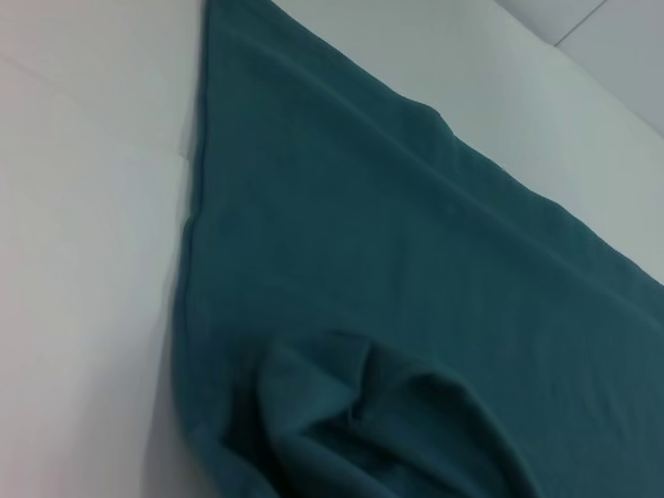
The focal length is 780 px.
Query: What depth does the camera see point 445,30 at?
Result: 70.2 centimeters or so.
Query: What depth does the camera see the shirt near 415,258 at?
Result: 42.3 centimeters or so.
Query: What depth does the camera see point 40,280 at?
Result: 25.5 centimeters or so.
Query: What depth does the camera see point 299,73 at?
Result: 45.6 centimeters or so.
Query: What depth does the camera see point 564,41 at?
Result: 94.4 centimeters or so.
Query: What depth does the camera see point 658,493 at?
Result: 44.6 centimeters or so.
